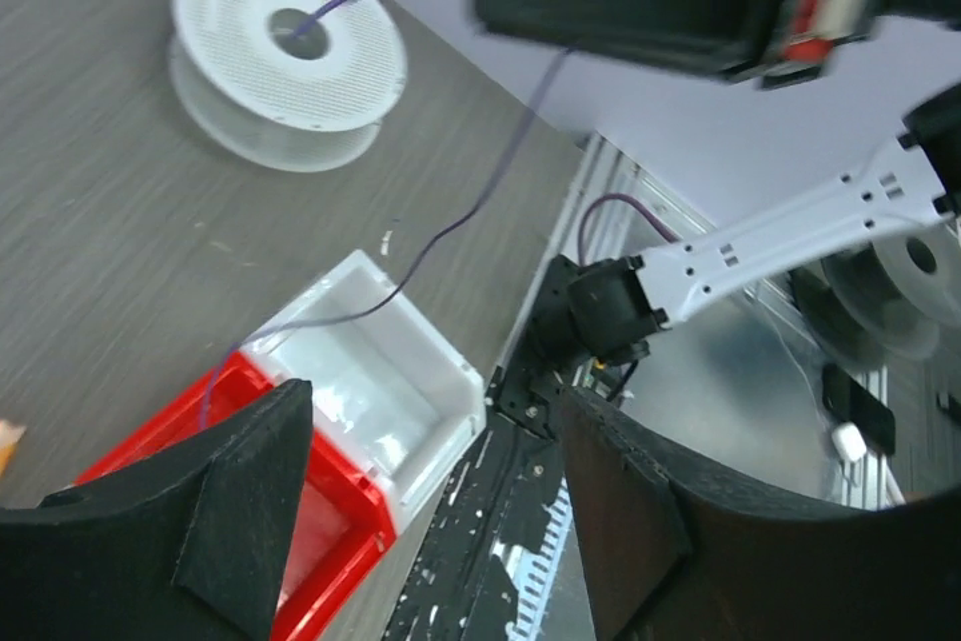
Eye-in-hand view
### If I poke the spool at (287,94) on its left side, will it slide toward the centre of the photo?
yes

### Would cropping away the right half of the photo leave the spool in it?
yes

